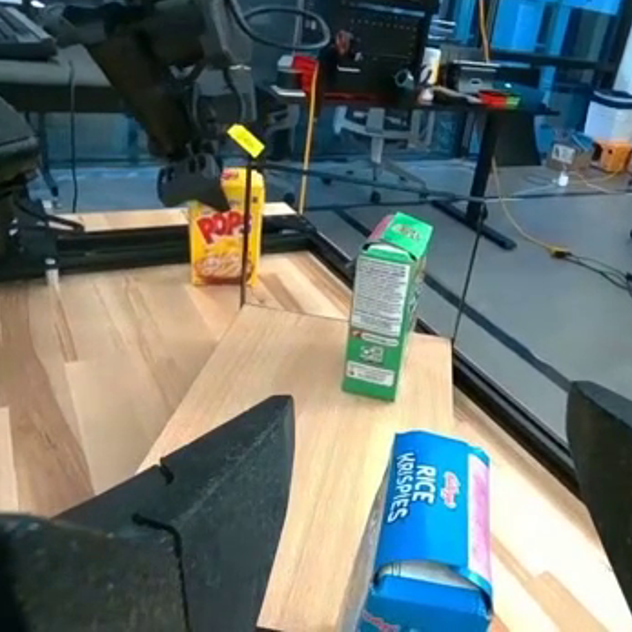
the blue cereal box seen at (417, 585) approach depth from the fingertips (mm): 35
